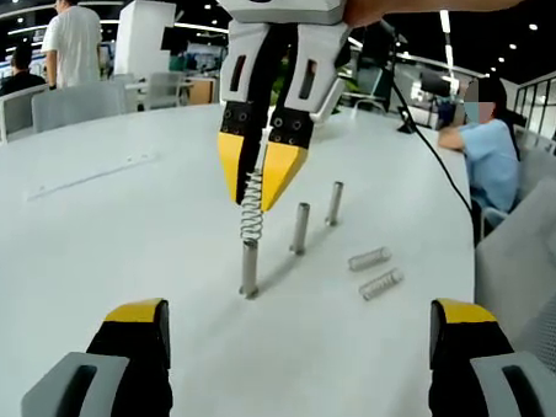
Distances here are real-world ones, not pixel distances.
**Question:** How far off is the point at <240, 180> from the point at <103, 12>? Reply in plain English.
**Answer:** Just about 7135 mm.

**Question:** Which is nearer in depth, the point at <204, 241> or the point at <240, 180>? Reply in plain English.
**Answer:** That would be the point at <240, 180>.

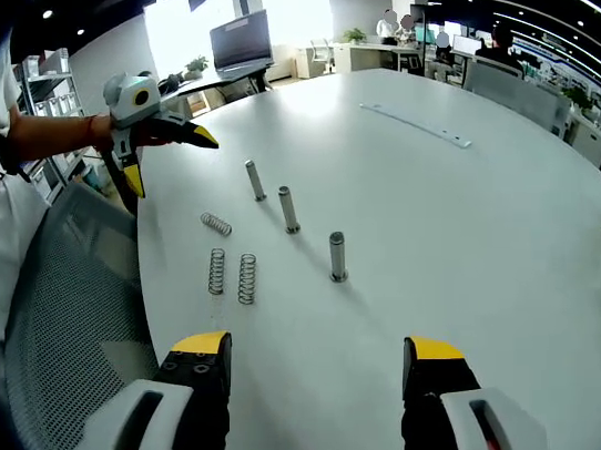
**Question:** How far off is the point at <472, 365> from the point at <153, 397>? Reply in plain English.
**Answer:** Just about 225 mm.

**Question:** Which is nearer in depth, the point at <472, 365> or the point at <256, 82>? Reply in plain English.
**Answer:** That would be the point at <472, 365>.

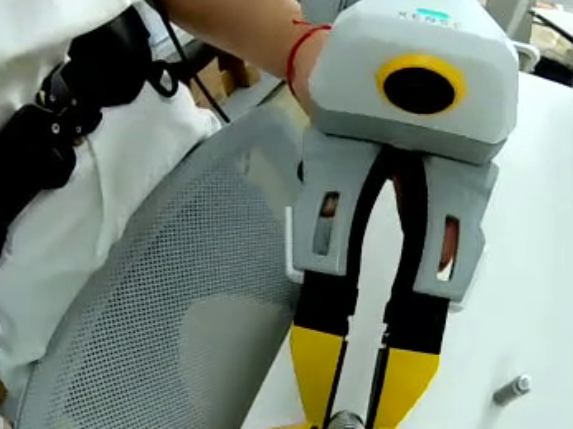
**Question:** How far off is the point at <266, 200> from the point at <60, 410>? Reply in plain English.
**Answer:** Just about 268 mm.

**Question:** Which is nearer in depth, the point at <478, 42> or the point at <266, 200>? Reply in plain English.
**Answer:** That would be the point at <478, 42>.

